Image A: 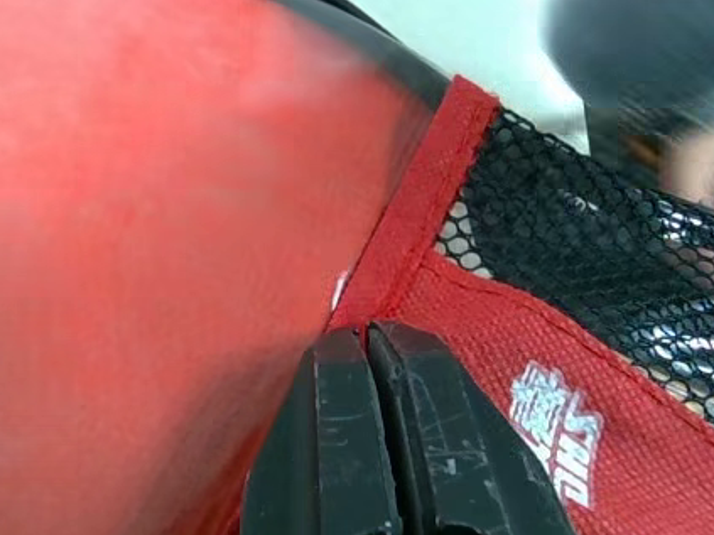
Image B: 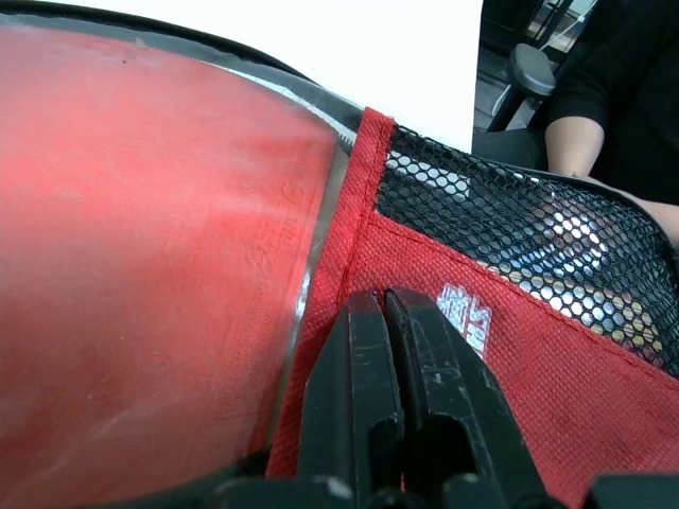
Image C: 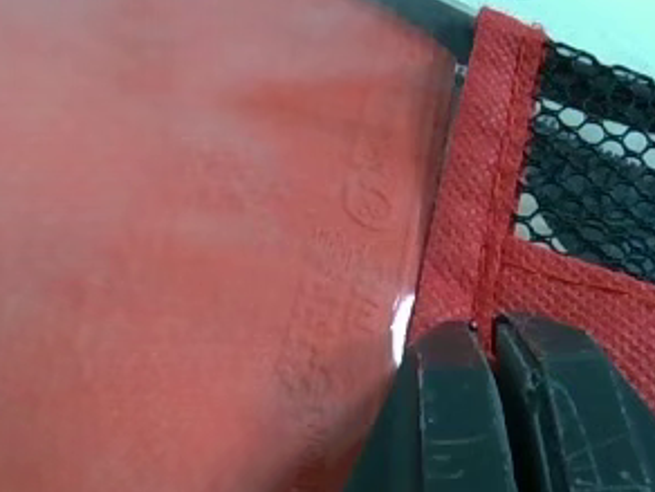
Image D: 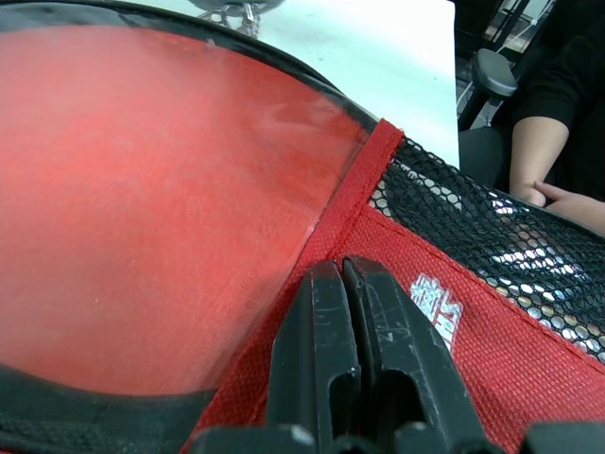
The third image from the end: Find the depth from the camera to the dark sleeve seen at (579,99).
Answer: 778 millimeters
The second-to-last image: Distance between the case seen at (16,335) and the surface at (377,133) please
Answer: 54 millimeters
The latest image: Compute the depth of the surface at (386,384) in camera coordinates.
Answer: 61 millimeters
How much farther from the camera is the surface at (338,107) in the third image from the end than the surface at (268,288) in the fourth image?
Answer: 36 millimeters
